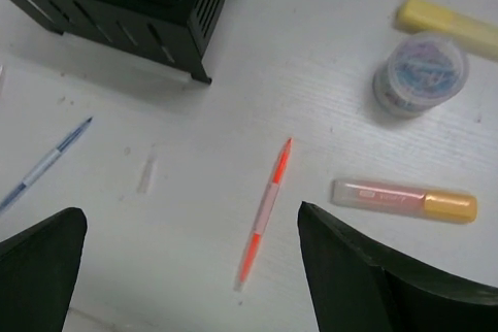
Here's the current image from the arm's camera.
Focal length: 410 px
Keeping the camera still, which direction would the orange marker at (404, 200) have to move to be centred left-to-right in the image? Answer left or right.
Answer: Left.
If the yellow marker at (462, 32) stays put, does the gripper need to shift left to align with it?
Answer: No.
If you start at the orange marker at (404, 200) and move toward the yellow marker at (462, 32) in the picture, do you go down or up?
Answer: Up.
